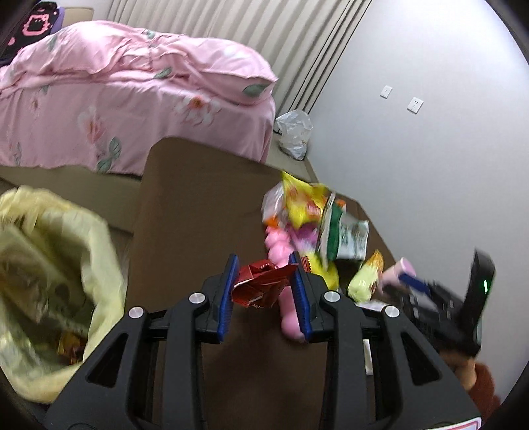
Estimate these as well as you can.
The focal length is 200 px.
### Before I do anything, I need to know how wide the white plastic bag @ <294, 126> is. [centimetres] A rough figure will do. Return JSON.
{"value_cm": 29}

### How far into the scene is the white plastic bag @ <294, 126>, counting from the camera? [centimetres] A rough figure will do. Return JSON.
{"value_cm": 167}

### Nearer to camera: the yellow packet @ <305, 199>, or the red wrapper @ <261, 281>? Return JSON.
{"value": "red wrapper"}

